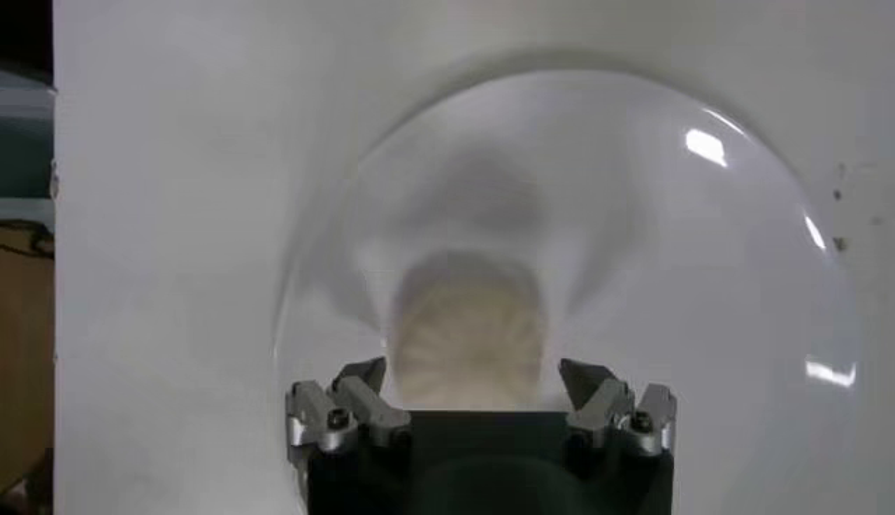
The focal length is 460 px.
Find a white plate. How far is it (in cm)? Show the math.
Position in the image: (569, 172)
Opposite edges: (340, 198), (858, 357)
Size in the image = sqrt((858 - 340)^2 + (357 - 198)^2) = 542 px
True size ≈ 30.7 cm
Distance = focal length * true size / size in the image = 460 * 30.7 / 542 = 26.1 cm
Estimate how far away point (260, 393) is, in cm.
25.0
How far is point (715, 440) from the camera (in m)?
0.27
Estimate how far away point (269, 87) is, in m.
0.24
